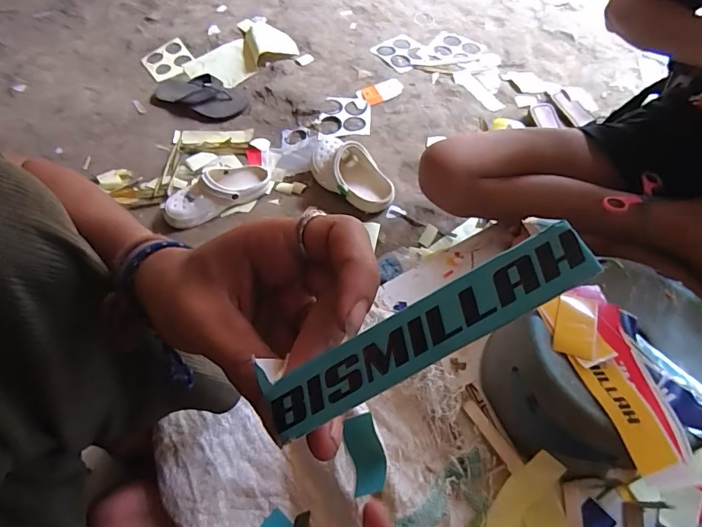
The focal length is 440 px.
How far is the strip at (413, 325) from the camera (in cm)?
14.1
